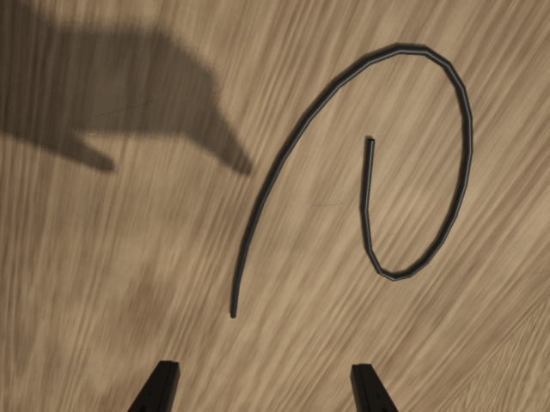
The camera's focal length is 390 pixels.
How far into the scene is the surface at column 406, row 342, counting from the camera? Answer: approximately 25.9 cm
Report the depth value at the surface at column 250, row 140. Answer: approximately 19.5 cm
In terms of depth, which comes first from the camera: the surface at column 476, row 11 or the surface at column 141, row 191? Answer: the surface at column 476, row 11
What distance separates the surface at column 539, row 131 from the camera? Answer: approximately 19.4 cm
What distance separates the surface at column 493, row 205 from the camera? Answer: approximately 21.3 cm
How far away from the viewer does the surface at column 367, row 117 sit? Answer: approximately 19.0 cm
